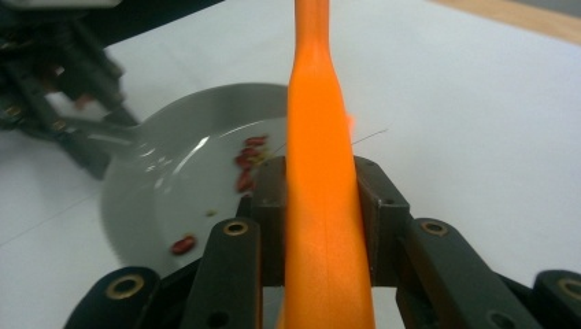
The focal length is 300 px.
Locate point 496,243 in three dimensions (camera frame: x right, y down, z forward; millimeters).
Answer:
(120, 46, 172)

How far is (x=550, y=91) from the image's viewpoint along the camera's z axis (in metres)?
0.246

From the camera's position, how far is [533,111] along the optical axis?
0.767ft

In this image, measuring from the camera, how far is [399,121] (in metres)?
0.243

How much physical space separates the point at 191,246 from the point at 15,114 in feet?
0.451

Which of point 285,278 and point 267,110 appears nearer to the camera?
point 285,278

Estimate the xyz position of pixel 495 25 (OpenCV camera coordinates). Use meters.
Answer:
(0.221, -0.149, 0.318)

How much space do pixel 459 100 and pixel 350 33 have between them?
0.148 m

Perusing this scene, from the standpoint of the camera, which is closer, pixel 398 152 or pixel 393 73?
pixel 398 152

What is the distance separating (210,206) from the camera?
21.1 centimetres

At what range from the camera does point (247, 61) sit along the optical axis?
328mm

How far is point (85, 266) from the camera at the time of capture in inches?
7.57

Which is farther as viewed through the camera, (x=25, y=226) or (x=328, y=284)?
(x=25, y=226)

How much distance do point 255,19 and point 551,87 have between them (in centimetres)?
32.2

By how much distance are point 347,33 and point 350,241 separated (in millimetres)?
313

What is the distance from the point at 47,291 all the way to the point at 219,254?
7.66 inches

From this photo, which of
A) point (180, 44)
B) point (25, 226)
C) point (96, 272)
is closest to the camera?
point (96, 272)

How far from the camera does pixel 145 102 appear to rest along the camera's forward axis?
0.301 meters

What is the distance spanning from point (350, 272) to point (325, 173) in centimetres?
2.9

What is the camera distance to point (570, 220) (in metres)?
0.176

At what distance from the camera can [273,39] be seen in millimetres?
351

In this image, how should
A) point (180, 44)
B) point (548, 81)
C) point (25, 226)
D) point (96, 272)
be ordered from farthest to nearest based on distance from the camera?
point (180, 44), point (548, 81), point (25, 226), point (96, 272)

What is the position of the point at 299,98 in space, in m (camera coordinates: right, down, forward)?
(0.004, -0.026, 0.116)
